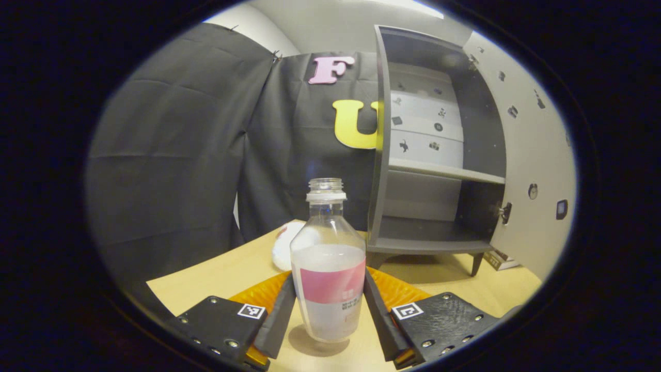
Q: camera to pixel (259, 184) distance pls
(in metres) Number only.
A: 0.93
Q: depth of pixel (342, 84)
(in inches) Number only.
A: 34
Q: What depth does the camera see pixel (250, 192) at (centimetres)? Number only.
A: 94
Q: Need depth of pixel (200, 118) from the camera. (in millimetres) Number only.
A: 582
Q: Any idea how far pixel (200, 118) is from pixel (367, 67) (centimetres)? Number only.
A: 114
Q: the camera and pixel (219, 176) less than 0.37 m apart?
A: no
